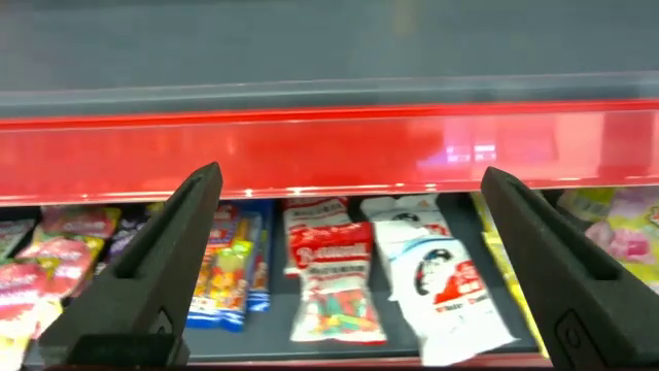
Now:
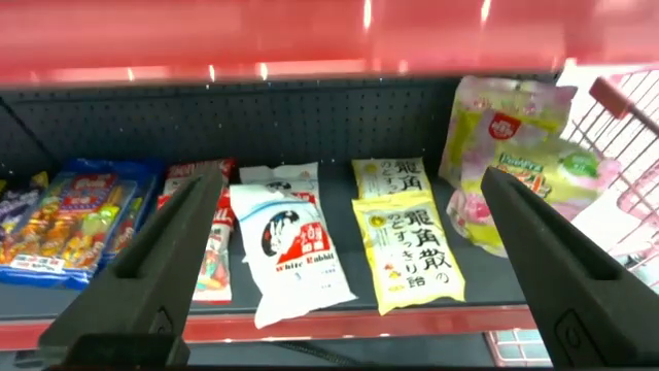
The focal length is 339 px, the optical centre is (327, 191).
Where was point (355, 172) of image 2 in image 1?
[475, 202]
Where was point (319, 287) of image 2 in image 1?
[483, 328]
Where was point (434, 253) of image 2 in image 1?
hidden
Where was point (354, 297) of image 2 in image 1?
[514, 338]
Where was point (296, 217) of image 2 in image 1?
[448, 256]
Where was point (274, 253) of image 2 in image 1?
[426, 292]
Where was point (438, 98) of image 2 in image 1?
hidden
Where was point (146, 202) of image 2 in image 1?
[270, 234]
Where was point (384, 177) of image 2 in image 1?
hidden
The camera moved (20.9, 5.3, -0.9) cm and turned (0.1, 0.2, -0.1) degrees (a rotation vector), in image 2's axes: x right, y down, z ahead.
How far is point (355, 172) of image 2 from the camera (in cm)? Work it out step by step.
Same point in image 1: (475, 202)
Lens distortion: small
Without the rotation = (475, 202) rotated by (-0.1, -0.2, 0.1) degrees = (474, 203)
Disparity in x = 474 - 355 = 119 px
Pixels from centre = 474 - 327 = 147 px
Depth = (focal length * move right - pixels from centre * move ahead) / disparity = (339 * 20.9 - 147 * (-0.9)) / 119 = (7085.1 - (-132.3)) / 119 = 7217.4 / 119 = 60.7 cm
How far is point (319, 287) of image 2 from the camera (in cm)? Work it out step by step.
Same point in image 1: (483, 328)
Lens distortion: small
Without the rotation = (483, 328) rotated by (-0.1, -0.2, 0.1) degrees = (481, 329)
Disparity in x = 481 - 319 = 162 px
Pixels from centre = 481 - 327 = 154 px
Depth = (focal length * move right - pixels from centre * move ahead) / disparity = (339 * 20.9 - 154 * (-0.9)) / 162 = (7085.1 - (-138.6)) / 162 = 7223.7 / 162 = 44.6 cm
